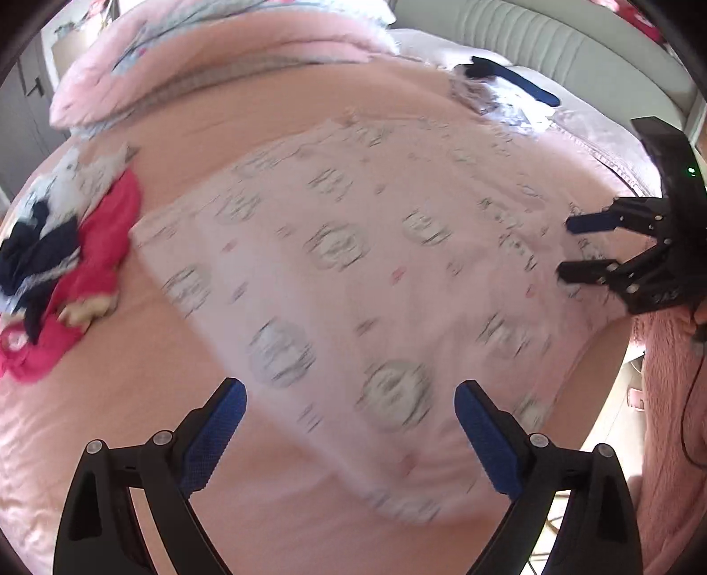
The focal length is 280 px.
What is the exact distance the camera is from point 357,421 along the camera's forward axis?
114mm

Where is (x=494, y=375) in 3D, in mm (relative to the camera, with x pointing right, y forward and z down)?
(74, 124, 45)

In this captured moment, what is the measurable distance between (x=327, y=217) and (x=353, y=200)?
2.5cm

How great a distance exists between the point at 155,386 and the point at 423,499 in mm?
151

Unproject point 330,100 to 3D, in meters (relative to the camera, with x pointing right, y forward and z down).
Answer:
(-0.032, 0.327, -0.270)

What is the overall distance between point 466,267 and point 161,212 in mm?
244

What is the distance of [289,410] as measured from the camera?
0.116 metres

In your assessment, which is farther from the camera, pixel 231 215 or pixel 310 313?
pixel 231 215

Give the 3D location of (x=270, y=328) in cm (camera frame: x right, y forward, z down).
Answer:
(-4.3, 13.6, 2.1)

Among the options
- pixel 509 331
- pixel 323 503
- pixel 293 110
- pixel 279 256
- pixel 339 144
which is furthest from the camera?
pixel 293 110

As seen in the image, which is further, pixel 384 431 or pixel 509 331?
pixel 509 331

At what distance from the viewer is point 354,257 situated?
0.162 m

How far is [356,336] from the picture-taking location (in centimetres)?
13.5

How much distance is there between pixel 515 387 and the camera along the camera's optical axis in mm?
121

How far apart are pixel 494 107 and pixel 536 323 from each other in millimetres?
433

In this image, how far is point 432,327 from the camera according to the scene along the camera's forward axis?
139 millimetres

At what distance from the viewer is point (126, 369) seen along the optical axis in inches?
4.70

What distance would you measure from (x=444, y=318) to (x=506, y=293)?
4.9 cm

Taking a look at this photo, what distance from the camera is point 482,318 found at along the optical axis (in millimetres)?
142

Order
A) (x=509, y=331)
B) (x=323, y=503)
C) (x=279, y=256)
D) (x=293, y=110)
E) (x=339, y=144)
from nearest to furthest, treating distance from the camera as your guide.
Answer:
(x=323, y=503) < (x=509, y=331) < (x=279, y=256) < (x=339, y=144) < (x=293, y=110)

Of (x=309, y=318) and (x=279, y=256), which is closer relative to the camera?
(x=309, y=318)

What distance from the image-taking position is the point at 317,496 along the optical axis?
9.6 centimetres

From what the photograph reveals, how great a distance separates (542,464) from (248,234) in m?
0.192
